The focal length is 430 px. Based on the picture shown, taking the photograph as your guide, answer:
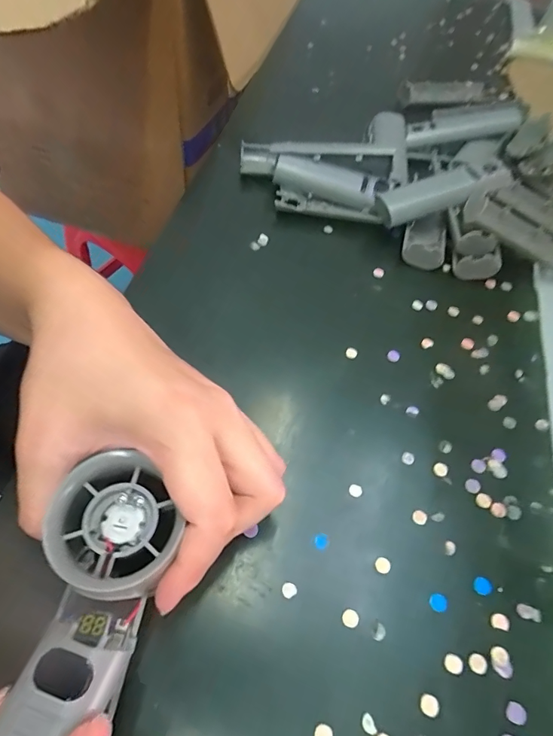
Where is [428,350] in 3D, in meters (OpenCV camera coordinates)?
(0.108, -0.013, 0.308)

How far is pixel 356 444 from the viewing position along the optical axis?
10.40 inches

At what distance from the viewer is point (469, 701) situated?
20.0cm

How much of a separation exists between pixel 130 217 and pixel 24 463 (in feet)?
1.67

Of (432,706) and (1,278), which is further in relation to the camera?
(1,278)

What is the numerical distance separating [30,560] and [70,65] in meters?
0.53

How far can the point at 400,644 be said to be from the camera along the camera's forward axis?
0.21 m

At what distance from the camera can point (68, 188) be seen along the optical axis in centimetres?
61.2

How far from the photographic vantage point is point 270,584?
22.0 centimetres

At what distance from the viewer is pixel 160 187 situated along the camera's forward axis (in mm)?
576

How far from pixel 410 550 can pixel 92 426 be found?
0.574 ft

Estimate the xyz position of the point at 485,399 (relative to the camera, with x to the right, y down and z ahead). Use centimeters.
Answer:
(13.8, 2.1, 28.7)

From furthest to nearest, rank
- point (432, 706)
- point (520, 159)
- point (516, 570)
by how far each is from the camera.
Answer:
1. point (520, 159)
2. point (516, 570)
3. point (432, 706)

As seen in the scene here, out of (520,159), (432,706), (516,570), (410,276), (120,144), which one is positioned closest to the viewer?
(432,706)

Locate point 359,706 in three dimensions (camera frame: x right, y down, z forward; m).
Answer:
(0.038, 0.153, 0.196)

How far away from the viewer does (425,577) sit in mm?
227

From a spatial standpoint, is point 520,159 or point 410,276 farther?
point 520,159

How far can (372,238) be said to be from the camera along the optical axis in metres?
0.36

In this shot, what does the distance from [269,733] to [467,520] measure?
0.14 meters

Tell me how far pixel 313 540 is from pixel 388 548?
0.134ft

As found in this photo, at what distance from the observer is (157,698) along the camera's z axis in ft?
0.63

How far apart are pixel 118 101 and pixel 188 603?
54.2 cm

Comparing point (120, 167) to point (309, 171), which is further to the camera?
point (120, 167)
